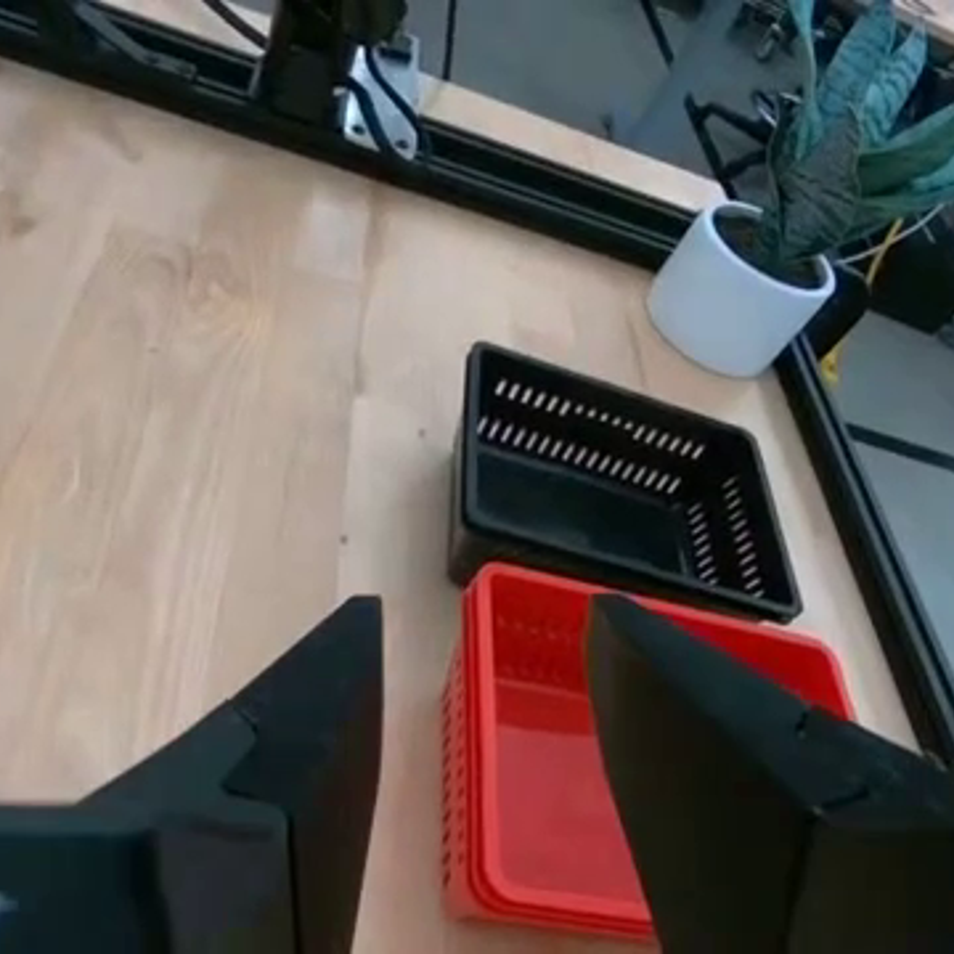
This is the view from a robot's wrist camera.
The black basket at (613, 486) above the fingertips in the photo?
Yep.
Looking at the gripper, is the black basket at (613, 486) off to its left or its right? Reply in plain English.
Hmm, right.
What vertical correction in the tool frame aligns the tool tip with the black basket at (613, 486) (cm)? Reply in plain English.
It's 10.3 centimetres down in the gripper's frame.
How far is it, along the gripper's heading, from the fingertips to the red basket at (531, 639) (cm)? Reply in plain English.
It's 19.0 centimetres.
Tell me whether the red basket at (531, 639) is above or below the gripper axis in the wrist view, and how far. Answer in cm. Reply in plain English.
Nudge it 11.5 centimetres down.
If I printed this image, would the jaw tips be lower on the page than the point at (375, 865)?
Nope.
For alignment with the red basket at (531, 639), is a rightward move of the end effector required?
yep
